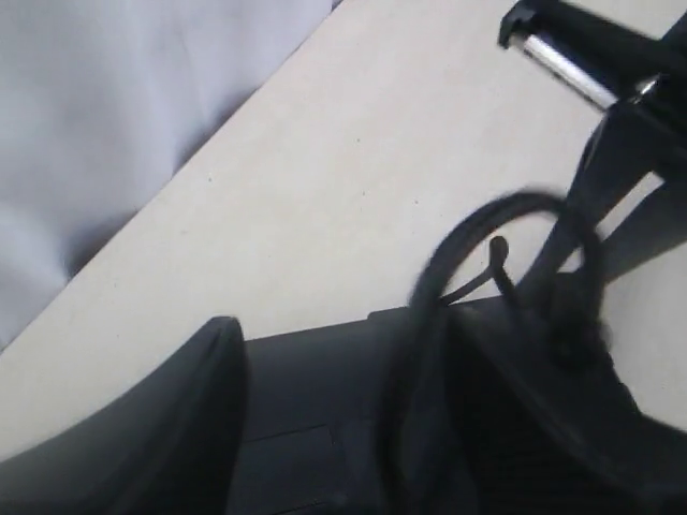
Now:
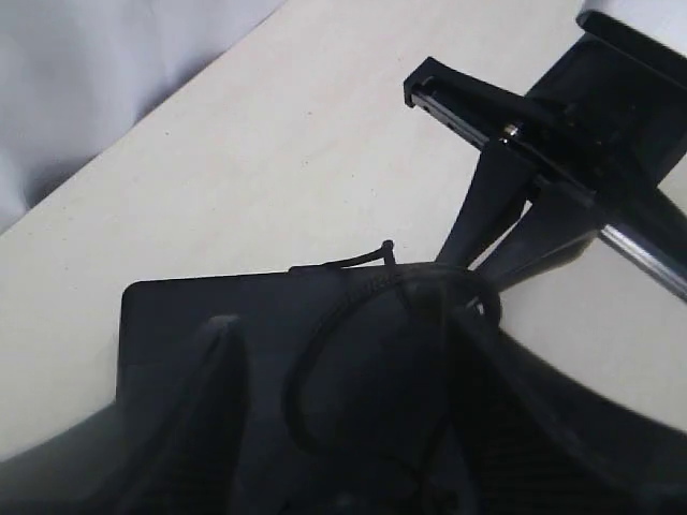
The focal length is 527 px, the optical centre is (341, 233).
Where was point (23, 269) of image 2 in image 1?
[69, 346]
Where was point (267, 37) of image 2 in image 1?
[303, 66]
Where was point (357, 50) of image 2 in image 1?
[401, 67]
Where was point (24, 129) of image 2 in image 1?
[58, 189]
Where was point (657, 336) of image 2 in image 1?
out of view
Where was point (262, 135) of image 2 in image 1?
[311, 168]
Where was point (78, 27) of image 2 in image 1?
[108, 71]
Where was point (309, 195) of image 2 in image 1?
[372, 227]
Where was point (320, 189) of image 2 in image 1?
[383, 219]
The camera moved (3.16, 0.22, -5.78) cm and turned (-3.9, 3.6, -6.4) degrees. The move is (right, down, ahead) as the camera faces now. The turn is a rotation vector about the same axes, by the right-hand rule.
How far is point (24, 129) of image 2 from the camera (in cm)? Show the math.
Same point in image 1: (58, 189)
Lens distortion: small
With the camera's turn undone = (58, 189) rotated by (3.9, -3.6, 6.4) degrees = (20, 116)
Parallax in y = 116 - 129 = -13 px
Pixels from centre = 116 - 233 = -117 px
Depth = (focal length * move down - pixels from centre * move ahead) / parallax = (527 * 0.22 - (-117) * (-5.78)) / (-13) = (115.94 - 676.26) / (-13) = -560.32 / (-13) = 43.1 cm
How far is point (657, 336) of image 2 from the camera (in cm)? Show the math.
Same point in image 1: out of view, so can't triangulate
Depth: about 48.5 cm
